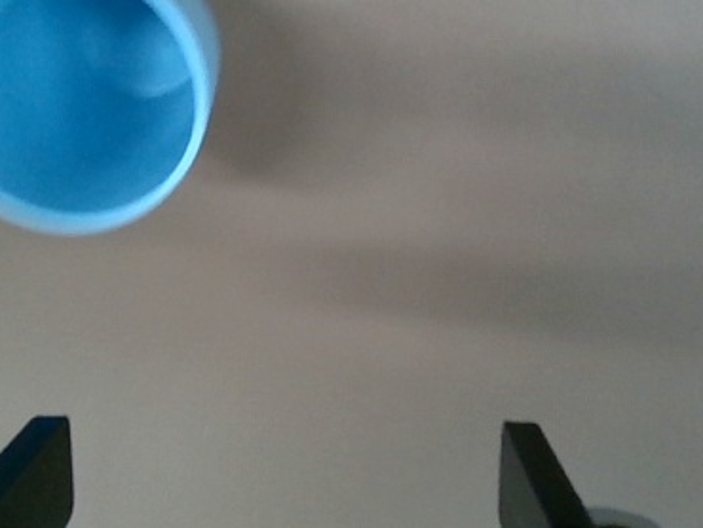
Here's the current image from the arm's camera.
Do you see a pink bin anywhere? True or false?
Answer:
False.
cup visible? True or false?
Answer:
True.
